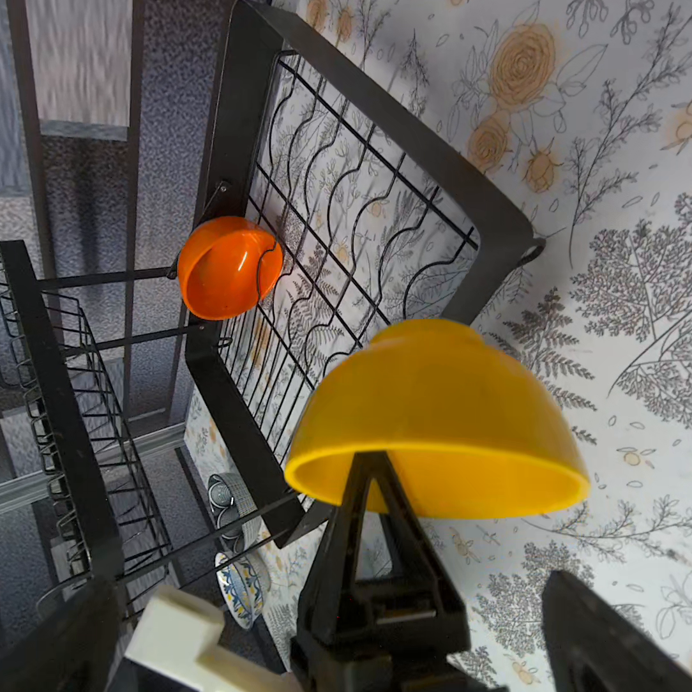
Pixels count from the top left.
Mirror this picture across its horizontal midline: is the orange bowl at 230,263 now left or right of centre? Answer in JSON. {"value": "left"}
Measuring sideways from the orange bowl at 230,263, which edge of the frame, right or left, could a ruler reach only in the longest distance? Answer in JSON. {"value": "right"}
